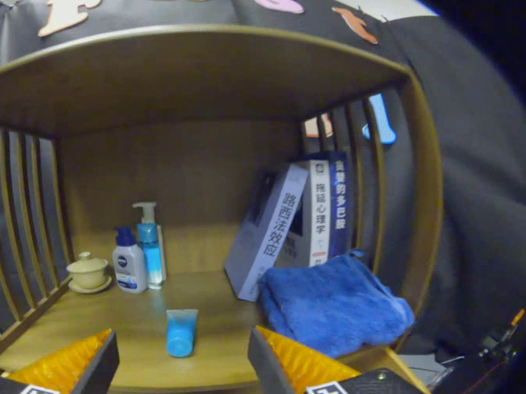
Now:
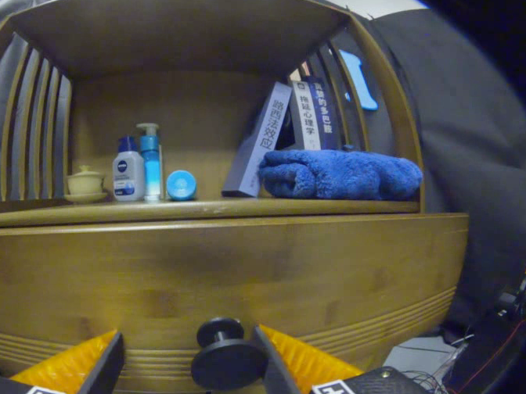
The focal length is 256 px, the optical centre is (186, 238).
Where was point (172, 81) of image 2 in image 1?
[169, 138]
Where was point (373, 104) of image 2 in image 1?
[393, 136]
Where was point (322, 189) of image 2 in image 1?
hidden
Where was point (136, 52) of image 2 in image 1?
[122, 113]
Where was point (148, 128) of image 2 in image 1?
[145, 209]
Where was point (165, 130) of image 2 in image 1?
[164, 205]
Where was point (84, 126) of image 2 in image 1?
[77, 197]
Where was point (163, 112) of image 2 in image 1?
[162, 179]
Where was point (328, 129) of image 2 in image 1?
[341, 224]
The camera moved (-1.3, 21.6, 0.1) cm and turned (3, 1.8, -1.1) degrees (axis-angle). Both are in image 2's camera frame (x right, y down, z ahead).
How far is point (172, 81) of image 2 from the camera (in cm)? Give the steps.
Same point in image 1: (169, 138)
Lens distortion: too large to triangulate
Estimated depth ≈ 50.0 cm
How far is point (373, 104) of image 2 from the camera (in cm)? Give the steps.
Same point in image 1: (393, 136)
Lens distortion: too large to triangulate
Estimated depth ≈ 60.4 cm
